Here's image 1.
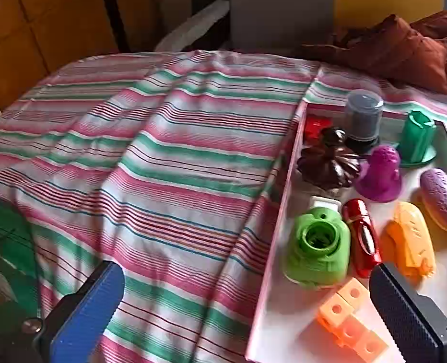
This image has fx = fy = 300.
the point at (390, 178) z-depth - 26.1 centimetres.
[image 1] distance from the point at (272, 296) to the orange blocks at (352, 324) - 7.0 centimetres.
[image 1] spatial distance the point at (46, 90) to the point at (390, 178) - 76.2 centimetres.
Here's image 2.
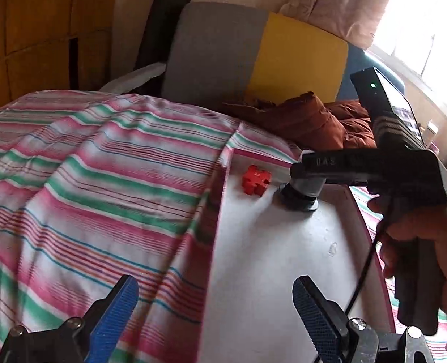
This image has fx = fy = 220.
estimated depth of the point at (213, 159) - 32.4 centimetres.
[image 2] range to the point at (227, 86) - 91.9 centimetres.
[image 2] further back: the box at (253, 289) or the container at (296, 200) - The container.
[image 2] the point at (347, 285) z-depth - 19.8 centimetres.
